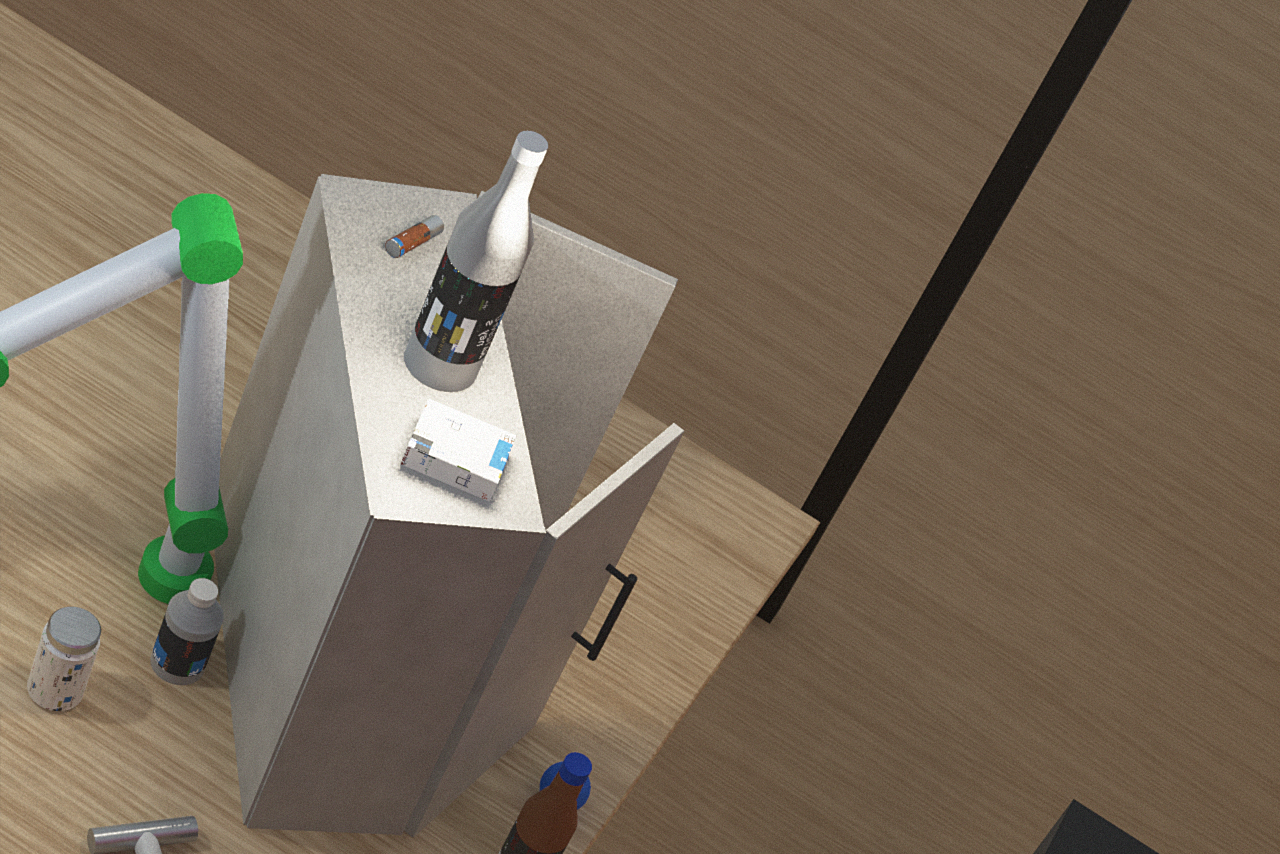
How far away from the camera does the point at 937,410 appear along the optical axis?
17.366 feet

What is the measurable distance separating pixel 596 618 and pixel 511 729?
0.283 metres

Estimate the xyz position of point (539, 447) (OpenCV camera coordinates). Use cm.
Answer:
(-11.4, 2.3, 322.8)

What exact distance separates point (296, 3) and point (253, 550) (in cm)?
260.3

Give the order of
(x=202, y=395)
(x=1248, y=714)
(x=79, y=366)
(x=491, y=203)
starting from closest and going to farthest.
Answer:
(x=491, y=203) → (x=202, y=395) → (x=79, y=366) → (x=1248, y=714)

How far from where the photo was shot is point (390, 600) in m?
2.753

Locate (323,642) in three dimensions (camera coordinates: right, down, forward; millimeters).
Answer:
(-310, 211, 2783)

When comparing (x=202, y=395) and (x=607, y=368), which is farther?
(x=607, y=368)

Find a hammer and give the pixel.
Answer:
[142, 835]

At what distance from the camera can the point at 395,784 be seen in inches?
117.48

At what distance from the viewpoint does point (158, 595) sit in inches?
124.16

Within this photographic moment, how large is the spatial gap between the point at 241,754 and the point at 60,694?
7.91 inches

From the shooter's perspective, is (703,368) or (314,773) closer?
(314,773)

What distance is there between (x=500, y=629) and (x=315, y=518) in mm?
216

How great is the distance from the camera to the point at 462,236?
2.684m

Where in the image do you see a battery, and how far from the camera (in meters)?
[414, 236], 2.916 meters

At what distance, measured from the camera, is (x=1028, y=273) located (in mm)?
5678

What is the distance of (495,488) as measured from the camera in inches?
106.62

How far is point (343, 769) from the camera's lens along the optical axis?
9.669 feet
